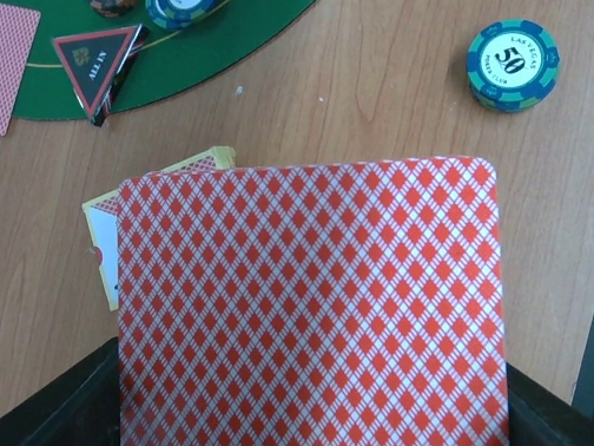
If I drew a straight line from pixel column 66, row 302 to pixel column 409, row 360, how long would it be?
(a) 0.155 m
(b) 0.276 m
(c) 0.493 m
(b) 0.276 m
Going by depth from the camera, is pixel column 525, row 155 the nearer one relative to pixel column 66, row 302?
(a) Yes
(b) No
(a) Yes
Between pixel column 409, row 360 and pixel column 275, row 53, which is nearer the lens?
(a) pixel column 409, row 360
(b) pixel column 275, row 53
(a) pixel column 409, row 360
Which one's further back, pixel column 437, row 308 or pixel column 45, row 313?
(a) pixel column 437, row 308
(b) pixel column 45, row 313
(b) pixel column 45, row 313
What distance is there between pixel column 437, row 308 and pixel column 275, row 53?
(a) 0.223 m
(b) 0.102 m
(a) 0.223 m
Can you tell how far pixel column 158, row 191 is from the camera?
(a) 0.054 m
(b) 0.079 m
(b) 0.079 m
